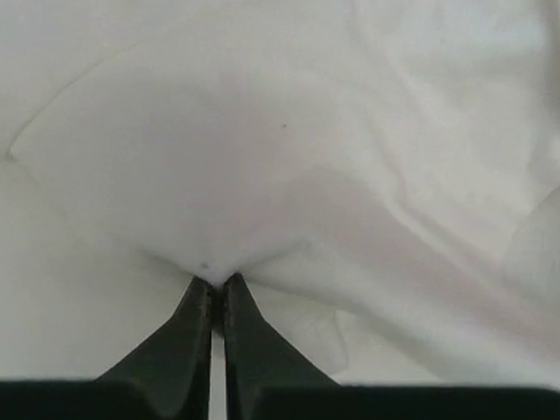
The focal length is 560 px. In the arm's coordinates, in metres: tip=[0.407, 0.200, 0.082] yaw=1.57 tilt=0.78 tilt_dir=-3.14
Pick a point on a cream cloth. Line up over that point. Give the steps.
Cream cloth: at (239, 165)
Where the gripper would land: (221, 260)
Error right in the image ≈ 0.006 m
Error up in the image ≈ 0.032 m
Image right, in the arm's axes = (cos(yaw), sin(yaw)) = (cos(1.57), sin(1.57)) = (0.001, 1.000)
Image up, in the arm's axes = (-sin(yaw), cos(yaw)) = (-1.000, 0.001)
Move = error right × image right + error up × image up = 0.006 × (0.001, 1.000) + 0.032 × (-1.000, 0.001) = (-0.032, 0.006) m
New position = tip + move = (0.407, 0.200) + (-0.032, 0.006) = (0.375, 0.206) m
Distance to move = √((-0.032)² + 0.006²) = 0.033 m
Lined up before moving (within 0.02 m)? 0.033 ≥ 0.02, so no
